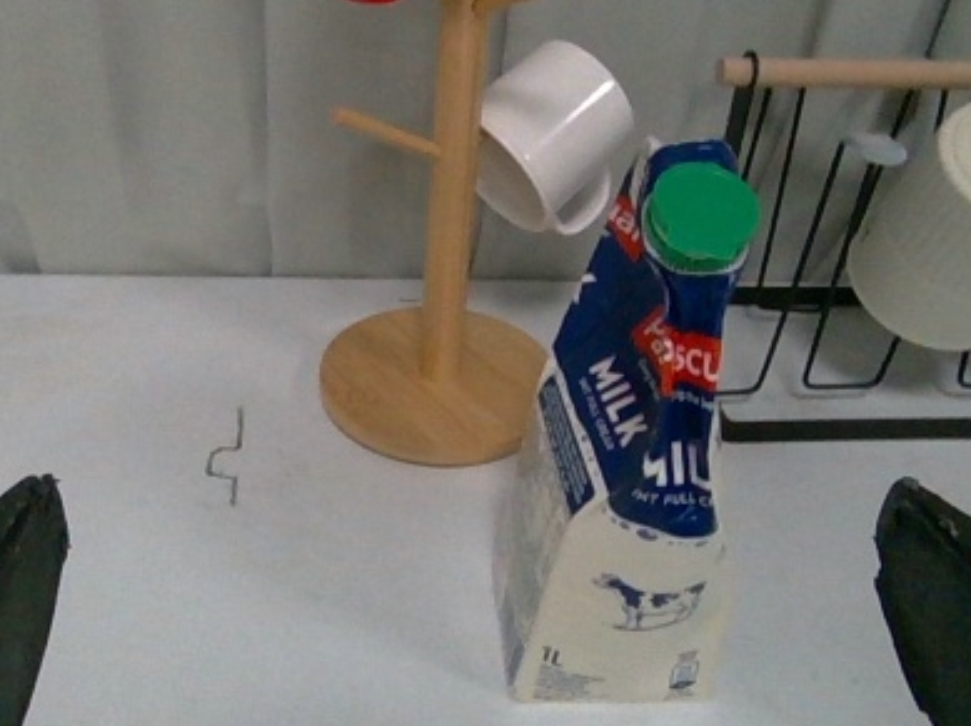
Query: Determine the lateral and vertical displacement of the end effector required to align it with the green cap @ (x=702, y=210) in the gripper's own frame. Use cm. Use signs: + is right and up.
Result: (8.9, -5.6)
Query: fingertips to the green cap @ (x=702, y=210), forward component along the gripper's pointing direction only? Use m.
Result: 0.178
